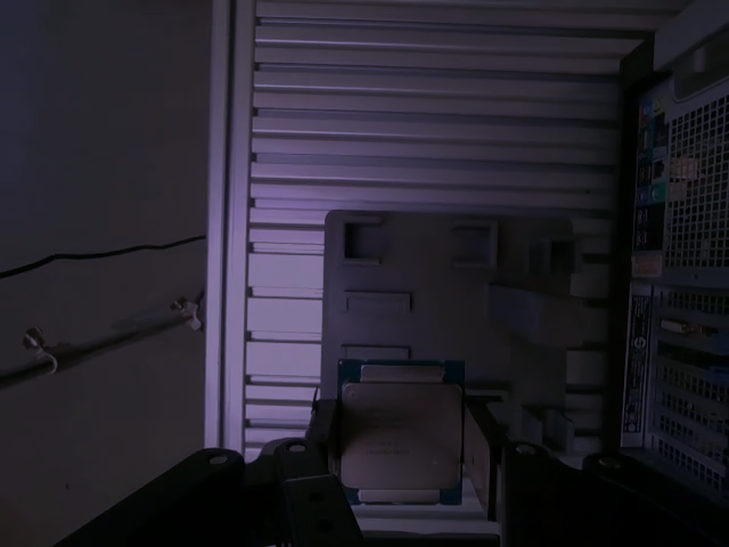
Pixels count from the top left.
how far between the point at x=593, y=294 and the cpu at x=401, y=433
approx. 31 cm
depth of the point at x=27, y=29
approx. 123 cm
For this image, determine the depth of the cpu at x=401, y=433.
approx. 16 cm
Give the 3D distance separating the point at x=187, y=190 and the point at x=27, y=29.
approx. 63 cm
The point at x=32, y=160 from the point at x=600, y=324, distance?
approx. 146 cm
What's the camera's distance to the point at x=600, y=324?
approx. 40 cm
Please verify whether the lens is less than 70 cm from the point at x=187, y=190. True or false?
false
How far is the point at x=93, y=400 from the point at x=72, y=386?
approx. 7 cm
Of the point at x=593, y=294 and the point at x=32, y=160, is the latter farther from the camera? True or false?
true
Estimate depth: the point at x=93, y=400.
approx. 126 cm
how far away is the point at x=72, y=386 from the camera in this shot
approx. 126 cm
